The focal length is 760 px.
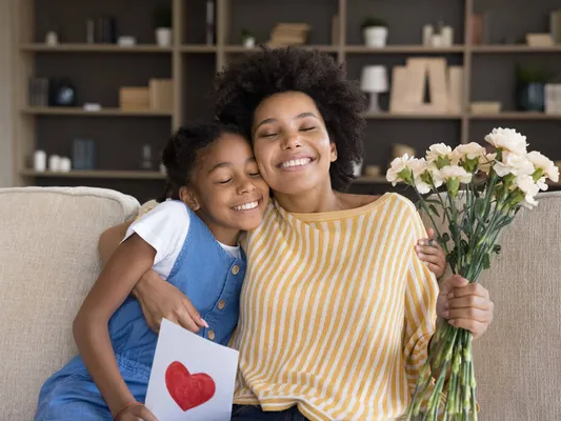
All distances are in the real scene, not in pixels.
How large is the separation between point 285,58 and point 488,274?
2.13 feet

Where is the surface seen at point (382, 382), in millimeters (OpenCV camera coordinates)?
(200, 336, 1476)

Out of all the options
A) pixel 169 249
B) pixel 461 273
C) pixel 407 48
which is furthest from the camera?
pixel 407 48

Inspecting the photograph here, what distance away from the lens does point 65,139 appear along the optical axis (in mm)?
5557

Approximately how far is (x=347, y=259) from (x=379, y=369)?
0.23m

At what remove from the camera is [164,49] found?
5.04m

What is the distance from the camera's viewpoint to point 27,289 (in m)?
1.75

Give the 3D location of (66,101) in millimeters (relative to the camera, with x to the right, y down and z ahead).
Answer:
(-1502, -766, 5308)

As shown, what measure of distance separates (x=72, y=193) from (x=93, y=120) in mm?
3842

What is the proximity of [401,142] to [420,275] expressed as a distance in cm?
389

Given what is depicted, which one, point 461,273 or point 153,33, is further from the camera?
point 153,33

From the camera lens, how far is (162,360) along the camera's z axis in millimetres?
1422

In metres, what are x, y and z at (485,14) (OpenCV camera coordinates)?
(1.34, -1.28, 4.93)

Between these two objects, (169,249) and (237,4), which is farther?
(237,4)

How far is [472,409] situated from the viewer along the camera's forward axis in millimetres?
1292

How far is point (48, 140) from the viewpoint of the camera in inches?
219

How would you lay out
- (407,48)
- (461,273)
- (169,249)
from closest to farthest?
(461,273) → (169,249) → (407,48)

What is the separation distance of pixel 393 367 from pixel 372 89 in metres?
3.74

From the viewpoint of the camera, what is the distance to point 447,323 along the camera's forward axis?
4.31 feet

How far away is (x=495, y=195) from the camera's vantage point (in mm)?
1259

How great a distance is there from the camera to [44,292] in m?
1.74

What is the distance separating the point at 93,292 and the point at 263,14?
4.13m

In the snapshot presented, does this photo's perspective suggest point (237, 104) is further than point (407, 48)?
No
